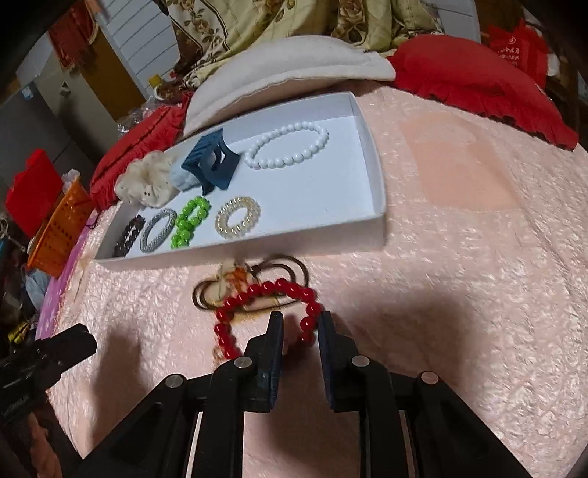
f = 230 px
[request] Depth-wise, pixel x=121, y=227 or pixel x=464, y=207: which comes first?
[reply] Pixel x=464, y=207.
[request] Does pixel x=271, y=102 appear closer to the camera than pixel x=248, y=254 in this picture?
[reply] Nope.
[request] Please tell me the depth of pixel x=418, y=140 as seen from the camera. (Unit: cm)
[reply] 17.7 cm.
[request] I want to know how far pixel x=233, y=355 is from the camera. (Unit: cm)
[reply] 12.8 cm.
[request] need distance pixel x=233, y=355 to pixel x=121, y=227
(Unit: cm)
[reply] 27.6 cm.
